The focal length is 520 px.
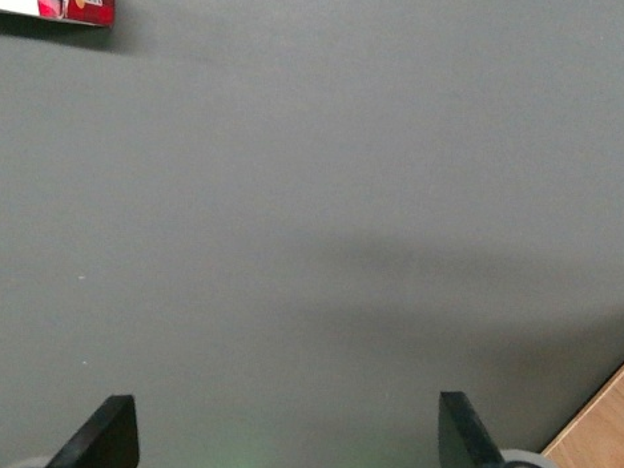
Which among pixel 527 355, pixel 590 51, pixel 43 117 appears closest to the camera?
pixel 590 51

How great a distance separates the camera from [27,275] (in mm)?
602

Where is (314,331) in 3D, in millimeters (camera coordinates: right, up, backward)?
(3, -115, -608)

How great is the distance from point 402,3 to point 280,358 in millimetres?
414

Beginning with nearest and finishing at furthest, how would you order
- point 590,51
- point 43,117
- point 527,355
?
point 590,51, point 43,117, point 527,355

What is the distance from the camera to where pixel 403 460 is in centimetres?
65.3

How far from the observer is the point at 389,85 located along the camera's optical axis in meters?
0.528

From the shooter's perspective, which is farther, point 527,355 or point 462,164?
point 527,355

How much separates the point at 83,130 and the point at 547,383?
1.988 ft

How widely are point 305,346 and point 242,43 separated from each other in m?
0.345

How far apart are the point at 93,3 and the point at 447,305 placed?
0.478 m

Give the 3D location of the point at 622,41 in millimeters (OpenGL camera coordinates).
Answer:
(311, 193, -508)

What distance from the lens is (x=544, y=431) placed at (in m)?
0.633

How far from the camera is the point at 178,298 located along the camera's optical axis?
603 mm

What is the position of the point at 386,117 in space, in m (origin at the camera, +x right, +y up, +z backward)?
(0.078, 0.122, -0.537)

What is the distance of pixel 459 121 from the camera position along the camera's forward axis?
0.535 m

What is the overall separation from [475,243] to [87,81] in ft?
1.478

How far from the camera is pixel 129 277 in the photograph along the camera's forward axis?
1.961ft

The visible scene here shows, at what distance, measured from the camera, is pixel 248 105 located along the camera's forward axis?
0.539 metres

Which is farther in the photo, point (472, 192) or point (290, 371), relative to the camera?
point (290, 371)

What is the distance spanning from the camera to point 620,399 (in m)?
0.562

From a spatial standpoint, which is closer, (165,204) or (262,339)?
(165,204)

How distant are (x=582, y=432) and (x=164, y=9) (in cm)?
64.2
